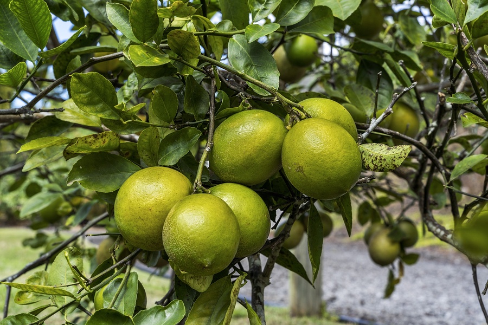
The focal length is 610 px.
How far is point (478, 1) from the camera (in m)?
0.572
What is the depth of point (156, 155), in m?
0.596
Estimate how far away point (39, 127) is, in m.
0.731
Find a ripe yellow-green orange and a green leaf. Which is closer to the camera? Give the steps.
Ripe yellow-green orange: at (148, 205), depth ~ 53.2 cm
Green leaf: at (314, 240), depth ~ 61.9 cm
Depths: 53.2 < 61.9
Closer: ripe yellow-green orange
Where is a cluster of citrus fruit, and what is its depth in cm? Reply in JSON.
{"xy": [231, 200], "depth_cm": 53.8}
